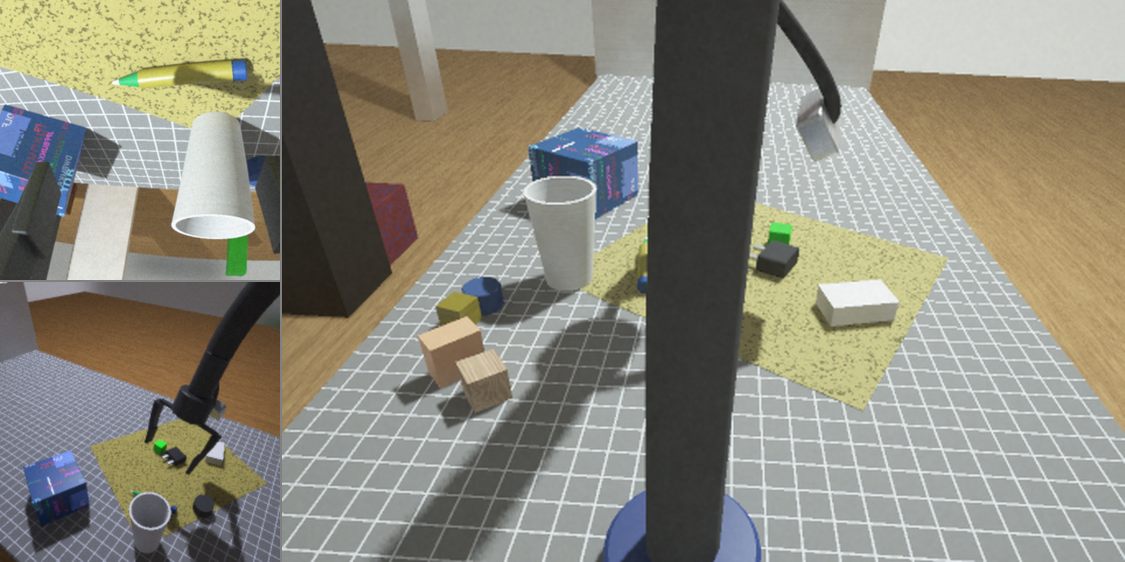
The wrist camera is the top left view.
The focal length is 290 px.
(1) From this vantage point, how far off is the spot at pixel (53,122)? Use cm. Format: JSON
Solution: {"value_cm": 30}
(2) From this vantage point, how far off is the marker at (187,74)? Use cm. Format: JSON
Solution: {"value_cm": 20}
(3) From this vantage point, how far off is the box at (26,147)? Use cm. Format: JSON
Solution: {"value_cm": 27}
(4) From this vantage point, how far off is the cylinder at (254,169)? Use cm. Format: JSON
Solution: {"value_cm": 29}
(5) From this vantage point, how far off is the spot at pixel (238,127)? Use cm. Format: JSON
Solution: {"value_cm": 25}
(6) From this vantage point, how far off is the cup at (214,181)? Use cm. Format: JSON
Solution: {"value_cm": 20}
